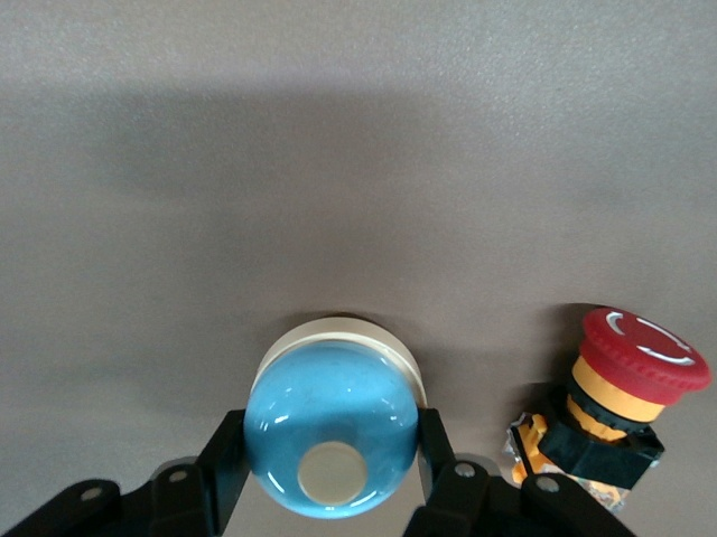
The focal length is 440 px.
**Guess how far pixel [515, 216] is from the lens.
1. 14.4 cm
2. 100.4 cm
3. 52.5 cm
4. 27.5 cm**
1

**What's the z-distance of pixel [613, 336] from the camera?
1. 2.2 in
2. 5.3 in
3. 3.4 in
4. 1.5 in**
2

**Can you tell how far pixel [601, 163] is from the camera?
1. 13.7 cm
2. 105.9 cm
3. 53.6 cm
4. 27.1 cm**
1

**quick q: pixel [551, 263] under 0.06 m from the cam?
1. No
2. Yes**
1

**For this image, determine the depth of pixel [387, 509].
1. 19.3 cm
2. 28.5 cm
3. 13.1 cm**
1

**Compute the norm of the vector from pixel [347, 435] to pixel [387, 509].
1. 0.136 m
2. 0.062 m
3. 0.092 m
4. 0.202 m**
3

